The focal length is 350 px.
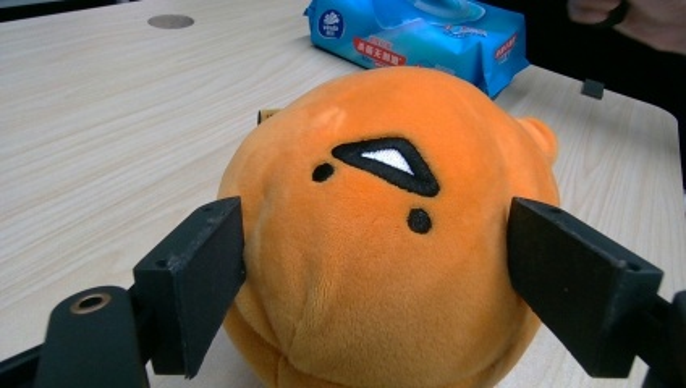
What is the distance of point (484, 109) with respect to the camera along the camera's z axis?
0.329 ft

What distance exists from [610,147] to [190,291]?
36.3 centimetres

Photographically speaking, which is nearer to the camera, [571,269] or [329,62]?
[571,269]

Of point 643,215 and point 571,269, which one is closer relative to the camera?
point 571,269

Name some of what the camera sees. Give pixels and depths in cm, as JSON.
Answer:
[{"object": "pack", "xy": [421, 37], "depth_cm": 30.7}, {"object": "plush", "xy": [381, 201], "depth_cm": 8.2}]

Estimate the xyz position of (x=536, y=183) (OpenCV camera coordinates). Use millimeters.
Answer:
(55, -3, 99)

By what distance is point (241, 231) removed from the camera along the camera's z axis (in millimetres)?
90

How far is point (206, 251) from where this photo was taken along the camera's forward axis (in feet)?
0.230

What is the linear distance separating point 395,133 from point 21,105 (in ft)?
0.999

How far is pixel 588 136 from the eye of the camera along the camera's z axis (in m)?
0.316

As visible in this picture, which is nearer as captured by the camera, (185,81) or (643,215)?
(643,215)

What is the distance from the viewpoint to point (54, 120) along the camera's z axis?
0.811 feet

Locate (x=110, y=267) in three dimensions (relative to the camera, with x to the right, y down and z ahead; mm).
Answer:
(-113, 36, 170)

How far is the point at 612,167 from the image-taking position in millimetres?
284

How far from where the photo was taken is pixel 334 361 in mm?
78

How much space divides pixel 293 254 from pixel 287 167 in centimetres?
2.2

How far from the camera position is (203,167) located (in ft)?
0.752

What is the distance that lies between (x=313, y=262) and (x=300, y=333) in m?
0.016
